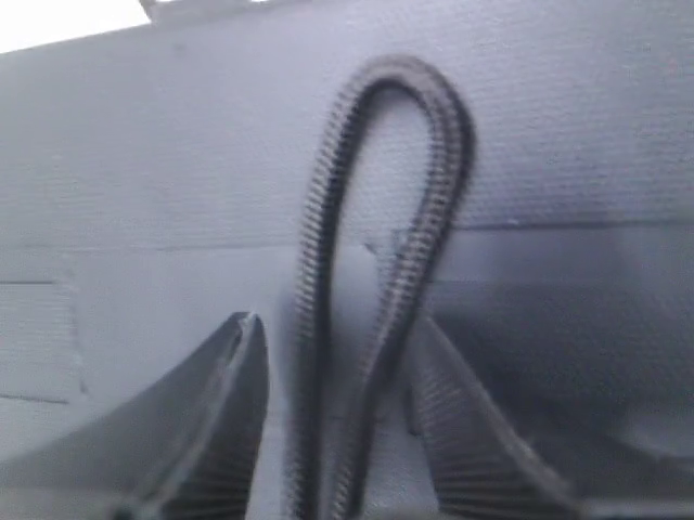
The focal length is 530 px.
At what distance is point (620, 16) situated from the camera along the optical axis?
4.34 inches

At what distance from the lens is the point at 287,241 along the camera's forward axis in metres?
0.141

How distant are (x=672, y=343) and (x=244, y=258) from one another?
0.340 feet

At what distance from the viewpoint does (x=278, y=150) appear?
14.0 cm

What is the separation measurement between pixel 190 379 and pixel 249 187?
64 millimetres

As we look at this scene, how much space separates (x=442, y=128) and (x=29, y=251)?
0.143 metres

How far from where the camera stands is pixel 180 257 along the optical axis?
0.156 metres

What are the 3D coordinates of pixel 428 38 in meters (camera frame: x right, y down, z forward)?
(0.019, -0.045, 0.123)

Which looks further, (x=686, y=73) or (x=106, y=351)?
(x=106, y=351)

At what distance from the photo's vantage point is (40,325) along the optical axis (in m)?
0.181

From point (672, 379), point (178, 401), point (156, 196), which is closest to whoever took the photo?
point (178, 401)

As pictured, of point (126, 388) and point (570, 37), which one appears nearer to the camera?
point (570, 37)

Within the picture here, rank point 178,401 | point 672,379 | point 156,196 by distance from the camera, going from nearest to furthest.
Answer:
point 178,401, point 672,379, point 156,196

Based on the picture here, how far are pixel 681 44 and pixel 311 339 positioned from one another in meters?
0.105

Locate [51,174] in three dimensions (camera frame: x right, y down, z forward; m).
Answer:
(-0.094, -0.020, 0.173)

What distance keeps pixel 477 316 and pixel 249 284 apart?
6.2 cm

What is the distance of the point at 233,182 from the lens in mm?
146

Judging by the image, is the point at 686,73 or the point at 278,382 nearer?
the point at 686,73

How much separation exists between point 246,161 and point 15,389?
124 millimetres

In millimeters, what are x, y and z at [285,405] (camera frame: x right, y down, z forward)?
(-16, 47, 147)

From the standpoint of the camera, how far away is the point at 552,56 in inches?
4.53

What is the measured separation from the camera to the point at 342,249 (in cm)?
13.6

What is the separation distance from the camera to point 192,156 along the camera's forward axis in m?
0.151
